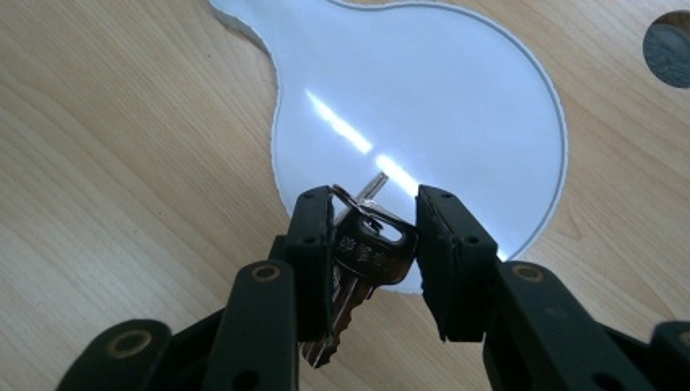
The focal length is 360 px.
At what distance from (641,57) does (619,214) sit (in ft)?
0.322

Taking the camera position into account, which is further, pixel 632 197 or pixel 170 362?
pixel 632 197

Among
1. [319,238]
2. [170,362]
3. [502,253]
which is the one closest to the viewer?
[170,362]

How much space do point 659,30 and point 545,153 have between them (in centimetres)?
11.2

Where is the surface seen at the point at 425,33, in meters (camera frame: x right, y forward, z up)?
(0.049, 0.212, 0.097)

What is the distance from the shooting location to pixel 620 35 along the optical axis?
218 millimetres

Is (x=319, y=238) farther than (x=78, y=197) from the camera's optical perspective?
No

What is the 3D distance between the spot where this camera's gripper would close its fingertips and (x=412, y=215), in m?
0.095

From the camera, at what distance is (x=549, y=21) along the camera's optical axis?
0.219m

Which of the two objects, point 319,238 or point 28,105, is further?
point 28,105

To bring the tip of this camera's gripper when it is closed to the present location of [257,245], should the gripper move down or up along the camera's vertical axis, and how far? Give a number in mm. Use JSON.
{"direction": "down", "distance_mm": 23}

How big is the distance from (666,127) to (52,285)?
384 millimetres

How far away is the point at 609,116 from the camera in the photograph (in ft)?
0.703

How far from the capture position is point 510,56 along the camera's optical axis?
0.684 ft

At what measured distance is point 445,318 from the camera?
0.263ft

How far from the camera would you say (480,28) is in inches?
8.30

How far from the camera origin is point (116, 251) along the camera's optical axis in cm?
21.3

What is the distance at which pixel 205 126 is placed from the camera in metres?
0.217

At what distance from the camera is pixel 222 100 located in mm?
218

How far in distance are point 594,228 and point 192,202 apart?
9.52 inches

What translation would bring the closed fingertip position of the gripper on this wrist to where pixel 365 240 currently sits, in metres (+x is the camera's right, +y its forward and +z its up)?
(-0.003, -0.010, -0.007)

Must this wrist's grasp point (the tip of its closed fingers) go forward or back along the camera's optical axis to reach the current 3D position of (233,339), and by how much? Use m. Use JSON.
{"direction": "back", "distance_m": 0.059}

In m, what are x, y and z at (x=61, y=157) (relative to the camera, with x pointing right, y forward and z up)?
(-0.176, 0.218, 0.023)

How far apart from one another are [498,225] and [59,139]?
27.1 cm

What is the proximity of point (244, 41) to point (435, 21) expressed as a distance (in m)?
0.118

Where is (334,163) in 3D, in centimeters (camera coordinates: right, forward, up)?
(-0.6, 20.4, 1.8)

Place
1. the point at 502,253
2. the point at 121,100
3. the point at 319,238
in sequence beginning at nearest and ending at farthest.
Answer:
the point at 319,238
the point at 502,253
the point at 121,100
